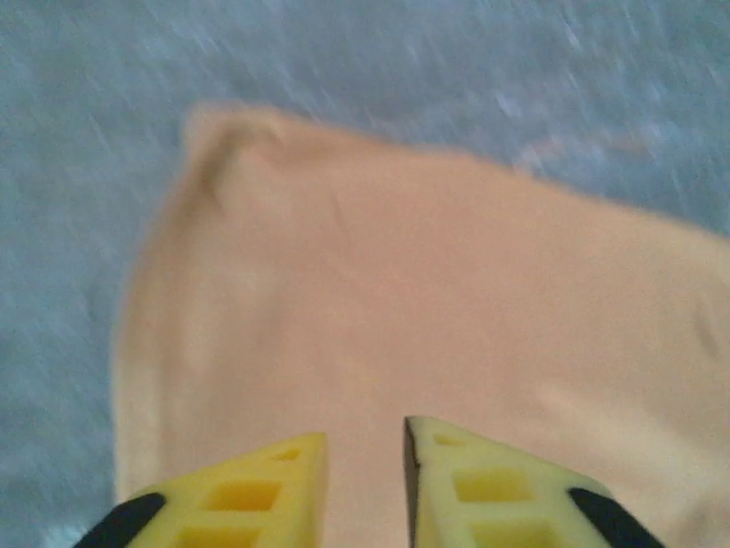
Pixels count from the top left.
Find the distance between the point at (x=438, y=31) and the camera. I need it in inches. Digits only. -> 7.4
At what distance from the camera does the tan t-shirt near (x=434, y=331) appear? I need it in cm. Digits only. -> 18.9
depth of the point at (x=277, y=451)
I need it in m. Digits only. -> 0.075
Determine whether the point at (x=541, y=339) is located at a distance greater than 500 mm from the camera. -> No
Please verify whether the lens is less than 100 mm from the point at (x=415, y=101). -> No
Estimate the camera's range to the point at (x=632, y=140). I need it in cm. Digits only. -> 21.3
